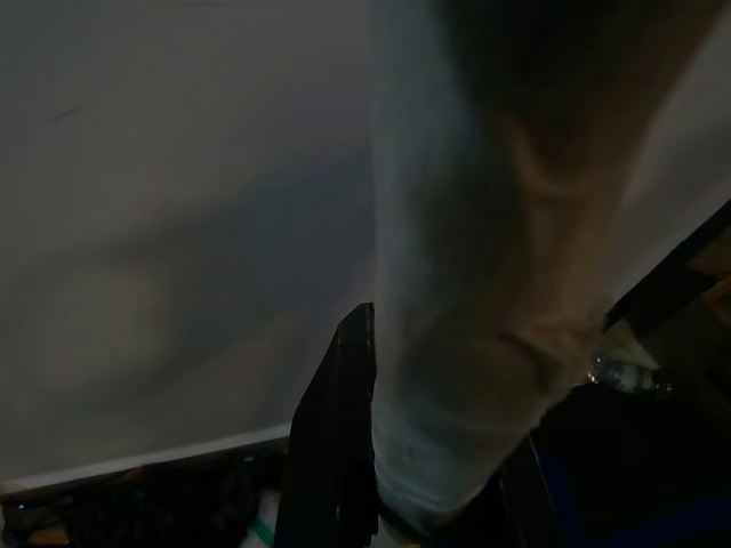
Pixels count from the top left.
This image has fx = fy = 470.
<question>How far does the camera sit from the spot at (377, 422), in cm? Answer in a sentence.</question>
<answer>In this image, the depth of the spot at (377, 422) is roughly 6.4 centimetres.</answer>
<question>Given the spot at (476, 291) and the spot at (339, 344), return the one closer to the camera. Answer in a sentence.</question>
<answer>The spot at (476, 291) and the spot at (339, 344) differ in depth, and the closer of them is the spot at (476, 291).</answer>
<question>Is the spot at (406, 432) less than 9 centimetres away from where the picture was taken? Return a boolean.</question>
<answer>True</answer>
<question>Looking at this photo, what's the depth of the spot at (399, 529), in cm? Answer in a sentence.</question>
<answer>The estimated depth of the spot at (399, 529) from the camera is 6.9 centimetres.</answer>
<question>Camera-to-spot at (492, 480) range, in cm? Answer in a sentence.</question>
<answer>Looking through the camera, the spot at (492, 480) is about 6.5 centimetres away.</answer>
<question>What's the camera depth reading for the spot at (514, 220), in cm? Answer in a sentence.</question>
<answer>The range from the camera to the spot at (514, 220) is 5.1 centimetres.</answer>
